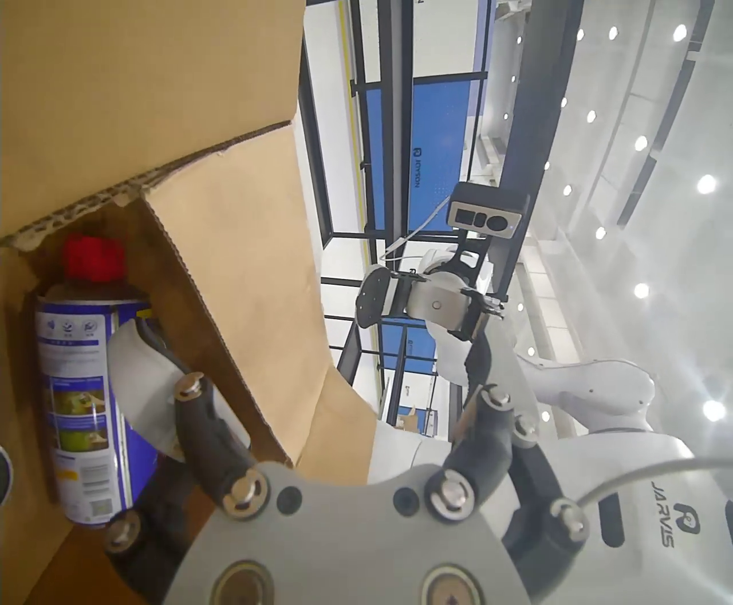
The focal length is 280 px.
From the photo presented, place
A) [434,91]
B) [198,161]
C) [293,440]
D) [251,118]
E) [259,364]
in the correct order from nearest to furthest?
[198,161]
[251,118]
[259,364]
[293,440]
[434,91]

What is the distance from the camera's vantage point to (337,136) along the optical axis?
2.288 meters

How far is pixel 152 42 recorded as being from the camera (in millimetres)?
66

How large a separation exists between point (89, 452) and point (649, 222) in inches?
244.65

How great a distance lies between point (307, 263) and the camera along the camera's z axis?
215mm

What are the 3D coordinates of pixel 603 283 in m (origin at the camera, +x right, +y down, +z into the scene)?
(4.567, -0.419, 4.710)

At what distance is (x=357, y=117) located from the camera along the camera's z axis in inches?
100.90

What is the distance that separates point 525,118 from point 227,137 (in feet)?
2.616

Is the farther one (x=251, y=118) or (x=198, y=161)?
(x=251, y=118)

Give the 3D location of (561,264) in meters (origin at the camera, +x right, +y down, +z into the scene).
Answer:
(4.161, -0.830, 5.245)

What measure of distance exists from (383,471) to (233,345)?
1.381ft

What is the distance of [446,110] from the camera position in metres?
2.291

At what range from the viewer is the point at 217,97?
9.8 cm

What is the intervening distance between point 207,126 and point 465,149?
2996mm

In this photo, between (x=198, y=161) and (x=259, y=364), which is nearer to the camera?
(x=198, y=161)

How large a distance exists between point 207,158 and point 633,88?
21.472ft

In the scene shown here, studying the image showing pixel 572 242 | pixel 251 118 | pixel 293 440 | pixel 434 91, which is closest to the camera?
pixel 251 118

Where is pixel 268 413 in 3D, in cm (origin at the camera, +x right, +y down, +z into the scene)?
(-5.2, 6.8, 17.4)

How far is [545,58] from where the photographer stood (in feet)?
1.693

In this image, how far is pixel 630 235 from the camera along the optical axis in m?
4.213

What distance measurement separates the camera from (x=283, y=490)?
62 mm

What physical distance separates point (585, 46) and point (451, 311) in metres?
6.758

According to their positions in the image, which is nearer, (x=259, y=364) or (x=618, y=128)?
(x=259, y=364)
